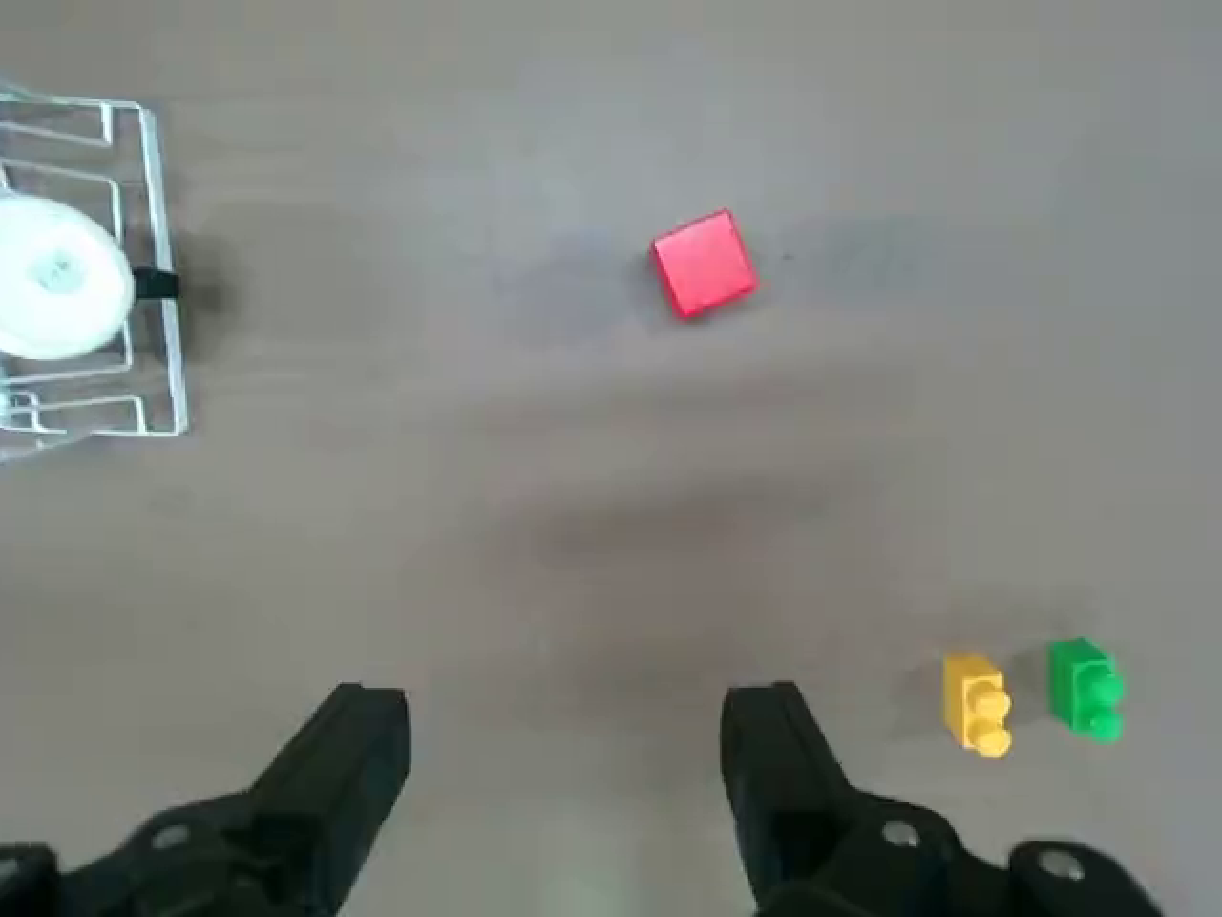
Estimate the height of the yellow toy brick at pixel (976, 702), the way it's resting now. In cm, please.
5.3 cm

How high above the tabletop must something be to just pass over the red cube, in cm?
11.2 cm

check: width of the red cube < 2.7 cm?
nope

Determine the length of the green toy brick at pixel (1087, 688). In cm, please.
7.3 cm

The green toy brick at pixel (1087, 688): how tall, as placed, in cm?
4.9 cm

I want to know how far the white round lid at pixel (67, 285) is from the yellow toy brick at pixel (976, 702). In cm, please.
66.2 cm

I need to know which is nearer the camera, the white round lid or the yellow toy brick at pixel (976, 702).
the white round lid

